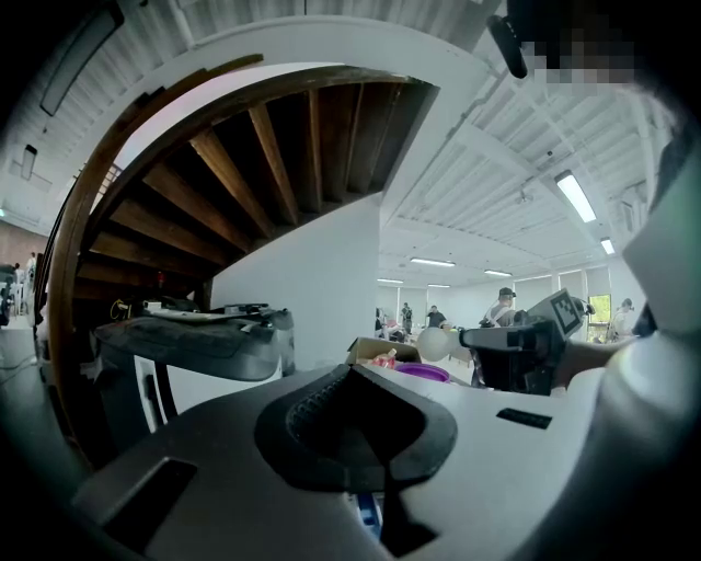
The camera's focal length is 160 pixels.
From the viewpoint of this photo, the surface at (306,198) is 54.3 in away.
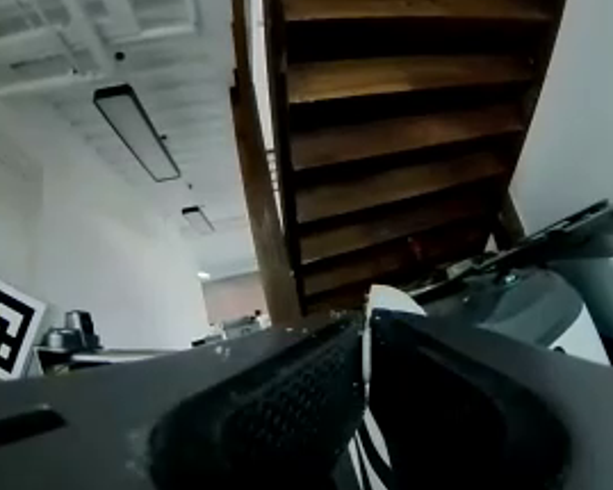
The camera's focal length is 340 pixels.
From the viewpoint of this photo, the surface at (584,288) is 33.6 in away.
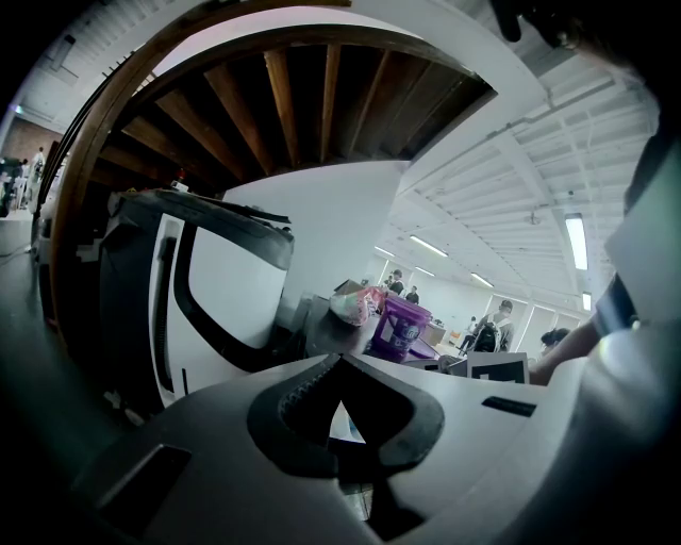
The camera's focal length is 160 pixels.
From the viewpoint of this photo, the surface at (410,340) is 18.3 in away.
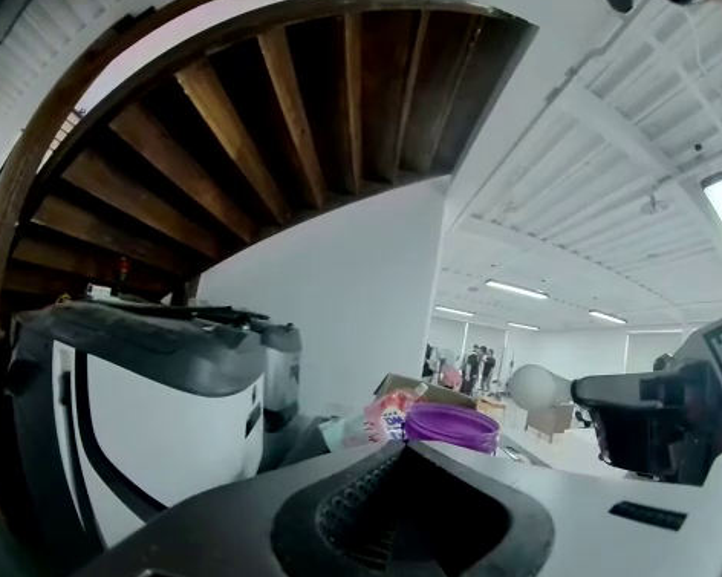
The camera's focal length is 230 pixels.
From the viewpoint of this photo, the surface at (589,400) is 5.0 in away.
